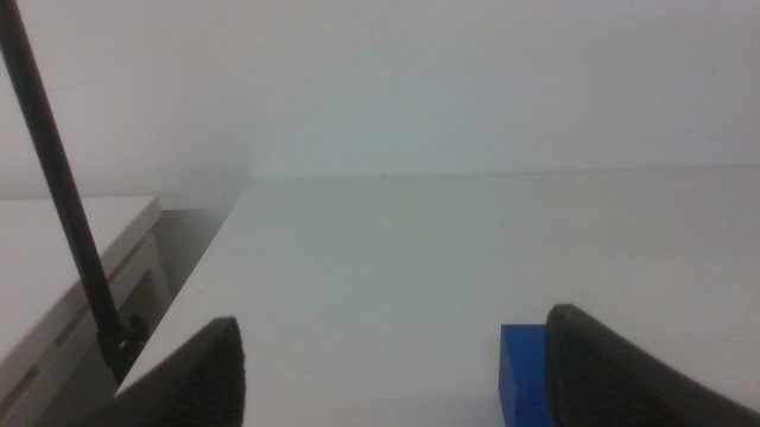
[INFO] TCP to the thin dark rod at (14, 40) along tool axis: 29 centimeters
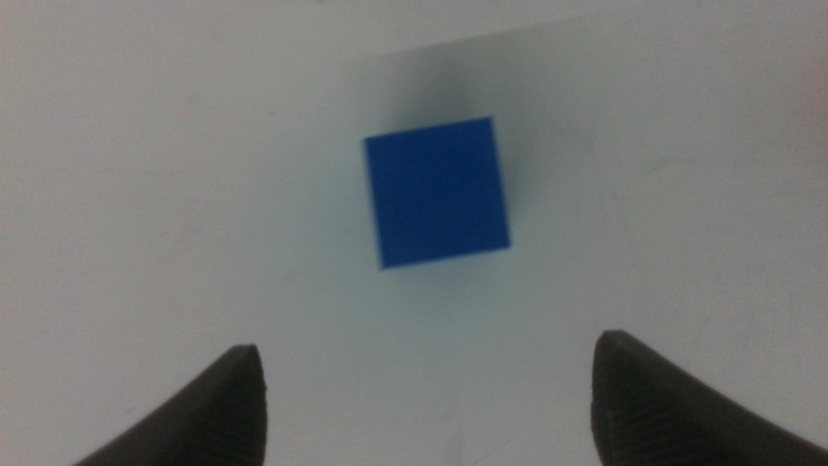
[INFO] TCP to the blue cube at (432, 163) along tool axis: 10 centimeters
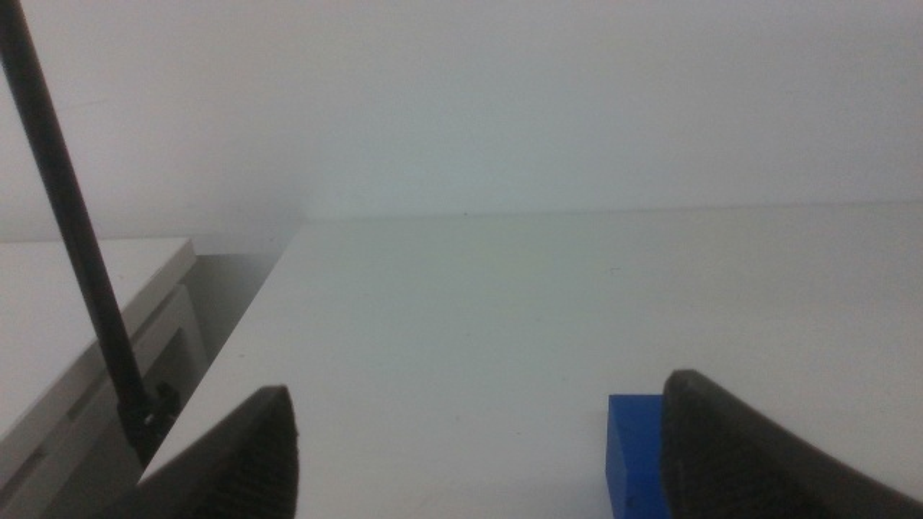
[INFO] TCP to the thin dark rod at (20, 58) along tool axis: 29 centimeters
